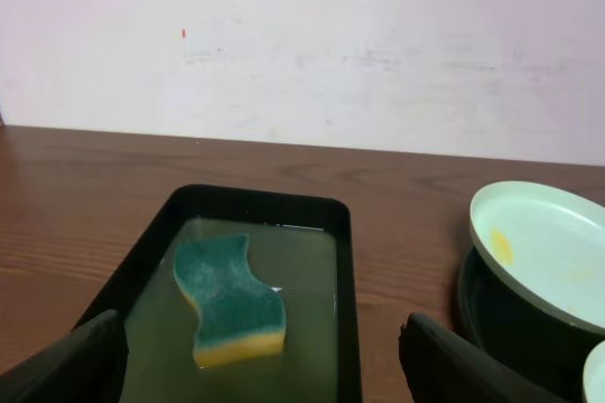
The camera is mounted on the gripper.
### Of the two upright gridlines in a rule-of-thirds overlay, which one, right or left, is more distant from the round black tray at (539, 346)?
A) right
B) left
B

### If this photo were rotated 90 degrees counterclockwise, would the small rectangular tray at (198, 200) end up nearer the bottom or top?
A) top
B) bottom
B

